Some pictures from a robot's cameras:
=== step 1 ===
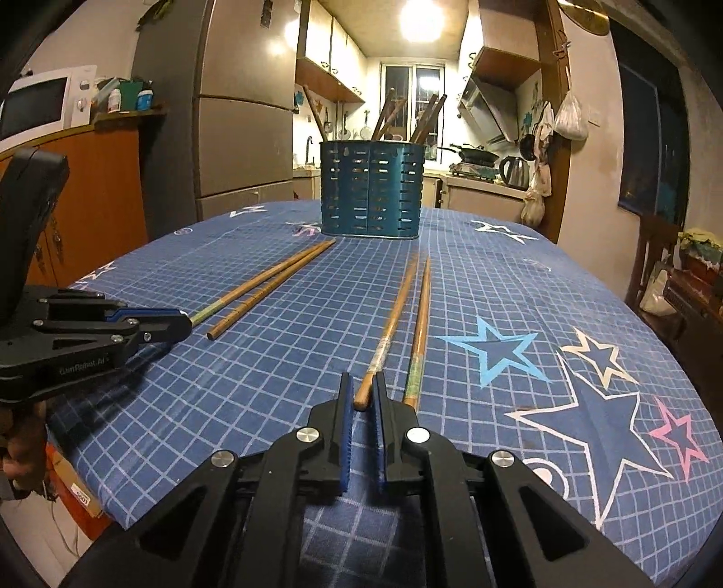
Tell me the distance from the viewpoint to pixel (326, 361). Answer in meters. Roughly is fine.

0.15

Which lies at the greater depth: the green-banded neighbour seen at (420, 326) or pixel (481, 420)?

green-banded neighbour seen at (420, 326)

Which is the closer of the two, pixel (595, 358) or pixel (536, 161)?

pixel (595, 358)

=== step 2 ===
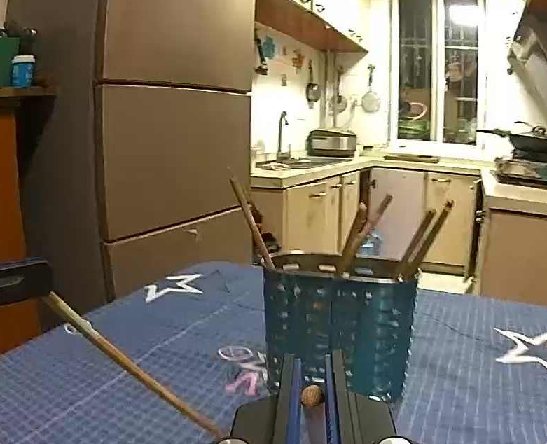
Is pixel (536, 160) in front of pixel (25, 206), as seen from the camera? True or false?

false

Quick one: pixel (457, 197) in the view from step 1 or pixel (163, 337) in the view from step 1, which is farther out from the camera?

pixel (457, 197) in the view from step 1

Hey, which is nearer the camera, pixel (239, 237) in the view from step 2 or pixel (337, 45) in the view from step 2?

pixel (239, 237) in the view from step 2

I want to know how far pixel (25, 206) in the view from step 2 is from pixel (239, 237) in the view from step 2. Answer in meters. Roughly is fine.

0.67

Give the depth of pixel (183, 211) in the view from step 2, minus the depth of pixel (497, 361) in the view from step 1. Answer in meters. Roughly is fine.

0.95

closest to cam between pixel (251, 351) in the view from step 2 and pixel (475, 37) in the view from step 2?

pixel (251, 351) in the view from step 2

